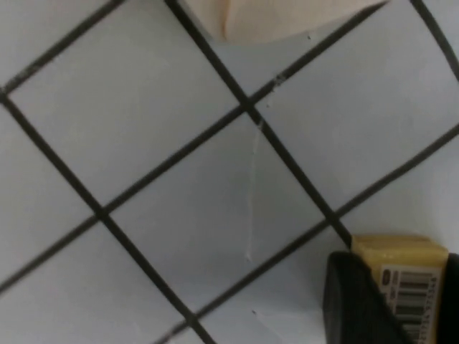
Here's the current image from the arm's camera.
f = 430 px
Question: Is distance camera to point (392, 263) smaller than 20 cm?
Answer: yes

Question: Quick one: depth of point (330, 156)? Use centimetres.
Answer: Maybe 12.5 cm.

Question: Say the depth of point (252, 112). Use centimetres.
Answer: I'd say 12.1 cm.

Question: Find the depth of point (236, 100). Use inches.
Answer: The camera is 4.7 in from point (236, 100).

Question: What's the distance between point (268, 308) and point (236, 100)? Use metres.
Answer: Around 0.060 m.

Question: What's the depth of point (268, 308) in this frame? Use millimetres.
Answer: It's 126 mm away.

